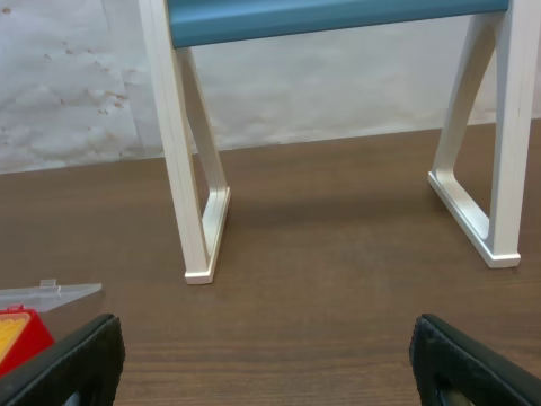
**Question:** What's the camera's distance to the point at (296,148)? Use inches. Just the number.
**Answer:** 23.8

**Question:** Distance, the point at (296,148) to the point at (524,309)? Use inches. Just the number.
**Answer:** 15.4

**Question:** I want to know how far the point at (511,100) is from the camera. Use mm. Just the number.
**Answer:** 281

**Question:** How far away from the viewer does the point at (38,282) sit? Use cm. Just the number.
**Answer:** 38.7

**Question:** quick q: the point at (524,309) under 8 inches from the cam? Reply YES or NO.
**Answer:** NO

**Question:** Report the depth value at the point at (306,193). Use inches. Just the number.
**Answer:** 19.1

